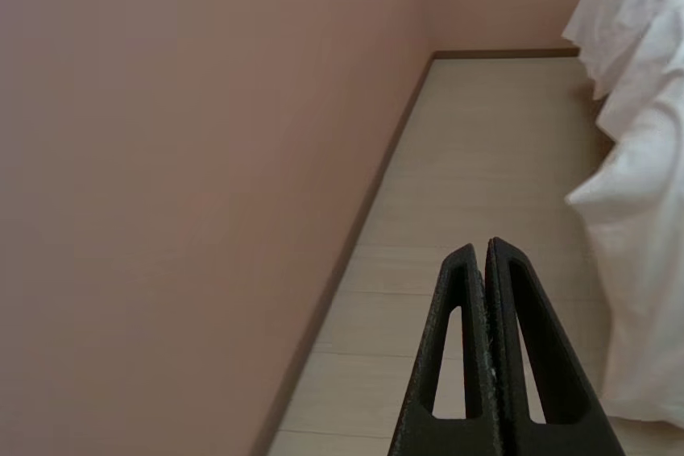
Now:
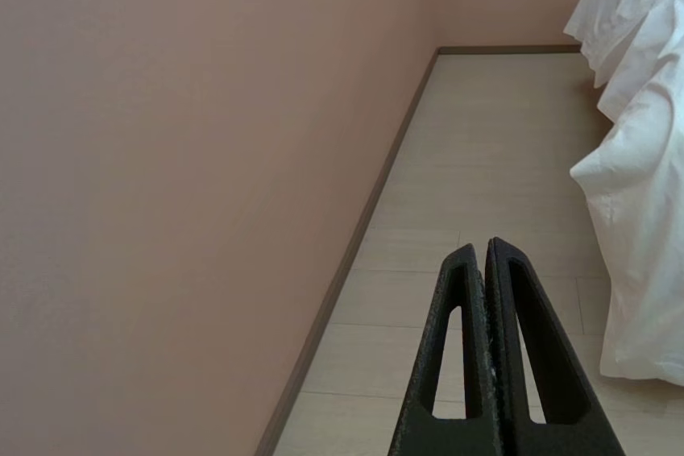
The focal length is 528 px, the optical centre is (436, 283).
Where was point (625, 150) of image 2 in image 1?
[628, 176]
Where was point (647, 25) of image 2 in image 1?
[650, 35]
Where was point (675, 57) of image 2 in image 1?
[683, 73]
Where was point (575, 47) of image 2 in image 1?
[573, 52]
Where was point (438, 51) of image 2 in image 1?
[433, 55]
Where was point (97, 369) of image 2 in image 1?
[21, 445]
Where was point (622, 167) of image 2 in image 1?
[625, 195]
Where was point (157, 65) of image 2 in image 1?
[99, 90]
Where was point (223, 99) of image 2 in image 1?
[184, 122]
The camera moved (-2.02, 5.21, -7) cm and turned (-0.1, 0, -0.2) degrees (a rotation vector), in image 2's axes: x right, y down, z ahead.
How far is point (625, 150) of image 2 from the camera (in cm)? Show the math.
In image 1: (628, 176)
Lens distortion: small
Corrected for the turn = (628, 176) rotated by (0.1, 0, 0.2) degrees = (628, 176)
Shift in y = 176 - 150 = 26 px
Pixels from centre = 176 - 283 = -107 px
Depth = (focal length * move down - pixels from centre * move ahead) / shift = (528 * 5.21 - (-107) * (-7)) / 26 = (2750.88 - 749) / 26 = 2001.88 / 26 = 77.0 cm
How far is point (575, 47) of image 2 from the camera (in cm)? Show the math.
In image 1: (573, 52)
Lens distortion: small
Corrected for the turn = (573, 52) rotated by (0.1, 0, 0.2) degrees = (574, 51)
Shift in y = 51 - 47 = 4 px, too small to triangulate
Depth: about 274.8 cm
